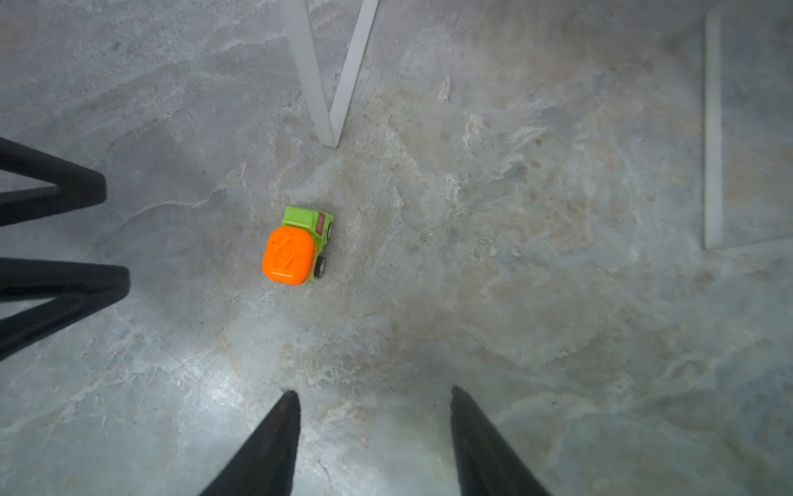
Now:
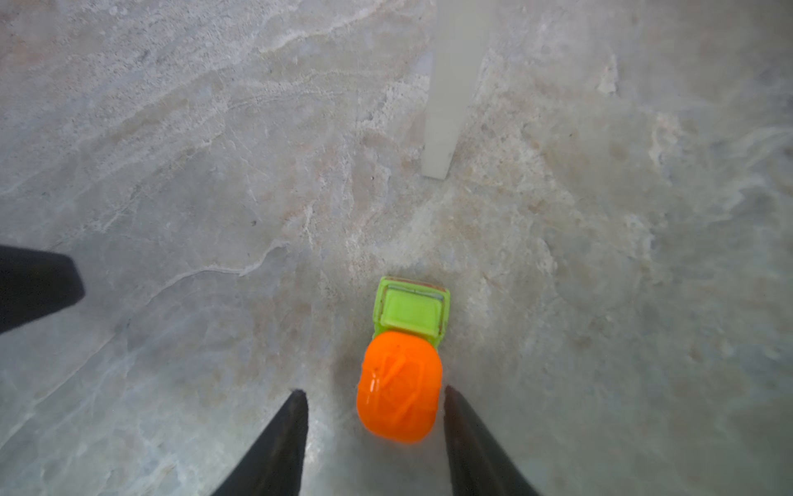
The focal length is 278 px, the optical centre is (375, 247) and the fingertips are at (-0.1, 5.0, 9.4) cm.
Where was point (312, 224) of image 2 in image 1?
[246, 174]
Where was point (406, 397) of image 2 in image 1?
[289, 256]
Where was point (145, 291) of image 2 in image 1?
[118, 218]
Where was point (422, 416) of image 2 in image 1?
[298, 267]
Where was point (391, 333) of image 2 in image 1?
[285, 226]
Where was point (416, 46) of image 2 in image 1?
[323, 59]
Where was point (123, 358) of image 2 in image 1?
[101, 263]
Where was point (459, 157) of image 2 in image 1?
[347, 135]
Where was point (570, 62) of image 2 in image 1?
[422, 78]
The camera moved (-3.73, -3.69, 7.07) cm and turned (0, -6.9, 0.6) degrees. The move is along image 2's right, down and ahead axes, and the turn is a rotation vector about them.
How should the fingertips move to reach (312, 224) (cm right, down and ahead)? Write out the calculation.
Same point in image 1: (246, 174)
Lens distortion: small, but non-square pixels can throw off triangulation
Depth ≈ 13.4 cm
Right of the camera = (x - centre x) * depth / focal length = (312 - 375) * 13.4 / 278 = -3.0 cm
Down from the camera = (y - centre y) * depth / focal length = (224 - 247) * 13.4 / 278 = -1.1 cm
From the fingertips = (right, down, depth) - fingertips = (-3.0, -1.1, 13.4) - (-0.1, 5.0, 9.4) = (-2.9, -6.1, 4.0) cm
If I closed now, would that point be between the fingertips? no
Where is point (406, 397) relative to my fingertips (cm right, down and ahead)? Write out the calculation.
Same point in image 1: (289, 256)
Lens distortion: small
Corrected for the turn = (289, 256) rotated by (0, 6.9, -0.6) degrees = (325, 256)
Disparity in y = 256 - 397 = -141 px
Pixels from centre = 256 - 247 = 9 px
Depth = (focal length * move down - pixels from centre * move ahead) / disparity = (278 * (-3.69) - 9 * 7.07) / (-141) = (-1025.82 - 63.63) / (-141) = -1089.45 / (-141) = 7.7 cm
Right of the camera ≈ 0.9 cm
Down from the camera ≈ 3.9 cm
From the fingertips = (right, down, depth) - fingertips = (0.9, 3.9, 7.7) - (-0.1, 5.0, 9.4) = (1.0, -1.1, -1.7) cm
If I closed now, would that point be between the fingertips? maybe
